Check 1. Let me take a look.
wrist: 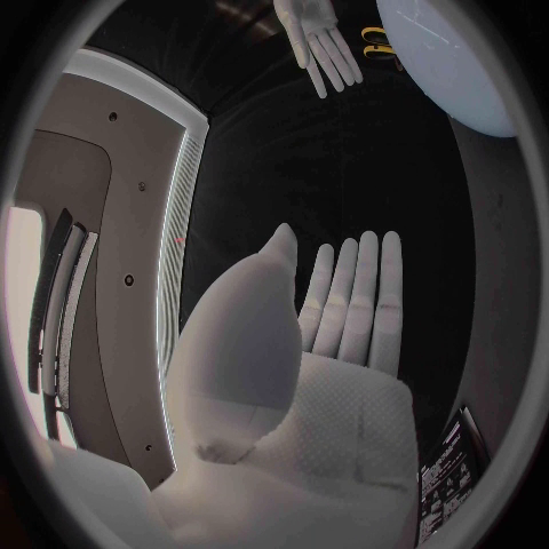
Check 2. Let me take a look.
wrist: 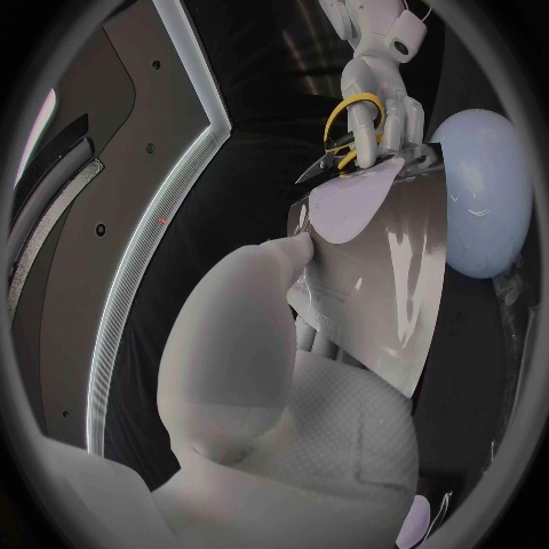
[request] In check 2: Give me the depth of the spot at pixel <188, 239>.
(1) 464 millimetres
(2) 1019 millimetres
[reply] 2
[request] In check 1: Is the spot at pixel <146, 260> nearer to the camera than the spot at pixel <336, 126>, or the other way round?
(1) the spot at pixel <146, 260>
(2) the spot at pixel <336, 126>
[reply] 2
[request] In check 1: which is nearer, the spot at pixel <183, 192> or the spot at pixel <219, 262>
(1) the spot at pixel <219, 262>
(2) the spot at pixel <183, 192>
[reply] 1
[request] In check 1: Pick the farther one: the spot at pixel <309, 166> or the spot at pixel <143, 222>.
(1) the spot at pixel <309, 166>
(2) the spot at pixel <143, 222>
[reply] 2
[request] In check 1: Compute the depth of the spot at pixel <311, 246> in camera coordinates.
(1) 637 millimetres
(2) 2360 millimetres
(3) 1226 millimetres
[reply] 1
